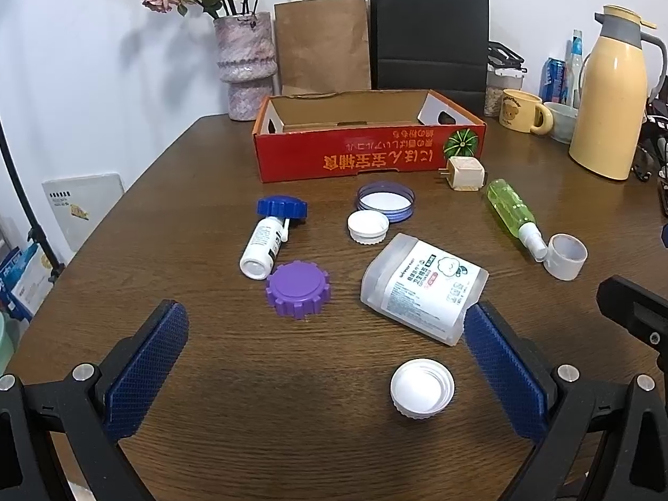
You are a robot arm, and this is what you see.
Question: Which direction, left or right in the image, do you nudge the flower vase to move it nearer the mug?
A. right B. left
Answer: A. right

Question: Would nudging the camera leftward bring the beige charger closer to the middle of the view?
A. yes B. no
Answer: B. no

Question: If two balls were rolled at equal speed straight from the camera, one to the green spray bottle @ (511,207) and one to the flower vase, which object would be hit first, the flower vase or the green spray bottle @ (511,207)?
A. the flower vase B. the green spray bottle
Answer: B. the green spray bottle

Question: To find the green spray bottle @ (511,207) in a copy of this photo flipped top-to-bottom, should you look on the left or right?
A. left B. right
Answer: B. right

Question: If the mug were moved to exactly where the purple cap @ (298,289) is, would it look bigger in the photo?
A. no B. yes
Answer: B. yes

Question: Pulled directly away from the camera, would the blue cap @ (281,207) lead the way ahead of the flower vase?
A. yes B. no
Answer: B. no

